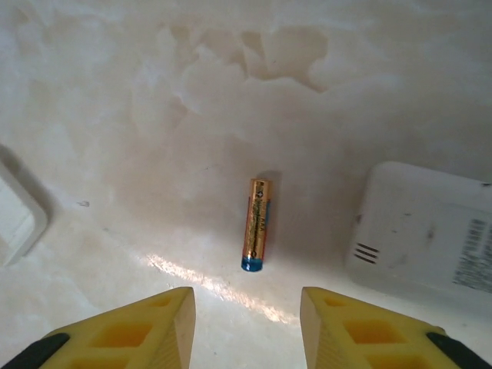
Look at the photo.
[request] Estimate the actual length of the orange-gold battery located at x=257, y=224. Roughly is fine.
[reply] 43 millimeters
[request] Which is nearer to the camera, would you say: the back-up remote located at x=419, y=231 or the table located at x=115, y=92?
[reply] the back-up remote
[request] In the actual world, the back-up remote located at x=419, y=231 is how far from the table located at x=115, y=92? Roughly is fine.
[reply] 155 millimeters
